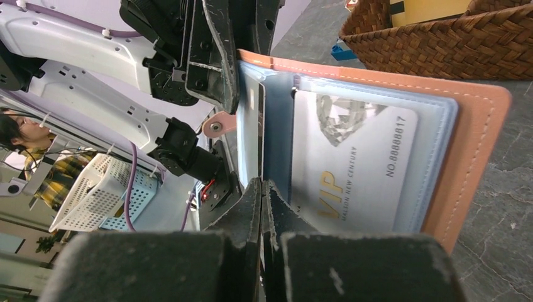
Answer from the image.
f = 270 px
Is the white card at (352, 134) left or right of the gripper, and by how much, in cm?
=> Right 3.7 cm
